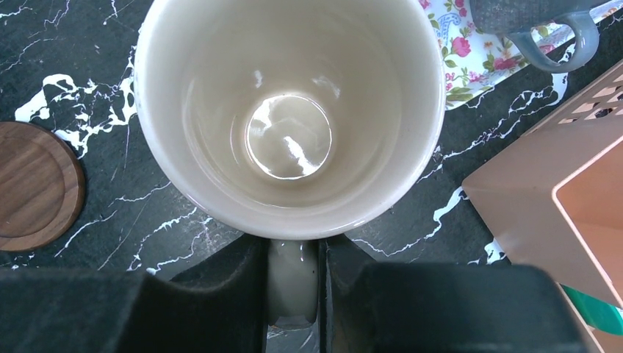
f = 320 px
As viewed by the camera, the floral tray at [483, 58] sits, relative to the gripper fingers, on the right.
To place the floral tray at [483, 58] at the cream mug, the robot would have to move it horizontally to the left in the image.
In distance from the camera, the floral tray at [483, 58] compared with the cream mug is farther.
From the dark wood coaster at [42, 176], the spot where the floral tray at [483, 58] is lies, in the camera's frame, 12.7 in right, 3.7 in up and 1.1 in forward.
